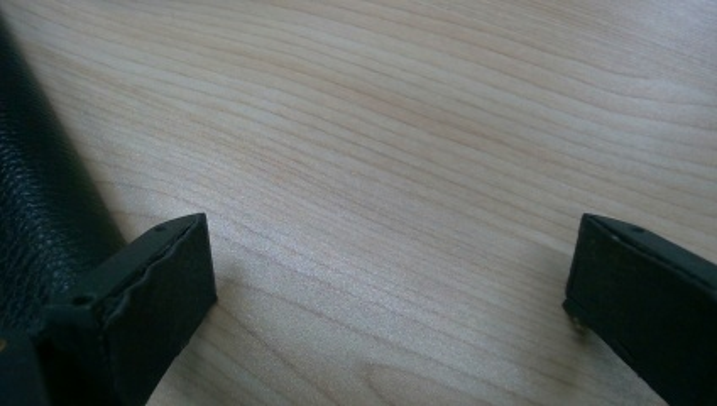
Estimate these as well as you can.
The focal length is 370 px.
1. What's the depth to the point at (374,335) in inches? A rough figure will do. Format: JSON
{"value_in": 4}
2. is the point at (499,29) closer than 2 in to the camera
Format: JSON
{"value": false}
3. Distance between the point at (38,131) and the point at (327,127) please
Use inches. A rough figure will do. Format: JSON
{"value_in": 3}
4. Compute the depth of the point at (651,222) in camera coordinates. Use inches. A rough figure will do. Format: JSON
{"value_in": 4}
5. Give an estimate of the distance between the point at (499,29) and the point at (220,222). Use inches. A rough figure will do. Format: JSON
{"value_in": 5}
